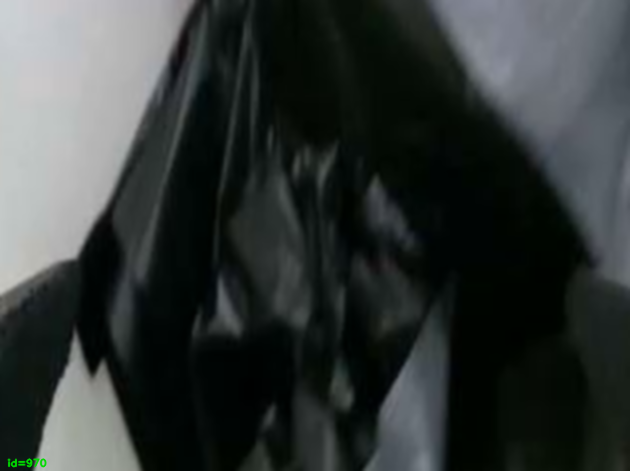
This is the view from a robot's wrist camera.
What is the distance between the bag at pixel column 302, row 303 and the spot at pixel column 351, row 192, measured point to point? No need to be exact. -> 53 mm.
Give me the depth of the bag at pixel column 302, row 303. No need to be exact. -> 342 mm.
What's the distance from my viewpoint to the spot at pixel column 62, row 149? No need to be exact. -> 321 mm.
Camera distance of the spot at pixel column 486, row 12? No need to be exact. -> 213 mm.
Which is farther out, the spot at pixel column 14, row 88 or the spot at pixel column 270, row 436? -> The spot at pixel column 270, row 436.
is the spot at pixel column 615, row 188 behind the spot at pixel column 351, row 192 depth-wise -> No.
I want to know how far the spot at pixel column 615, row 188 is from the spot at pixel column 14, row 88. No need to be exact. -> 260 mm.
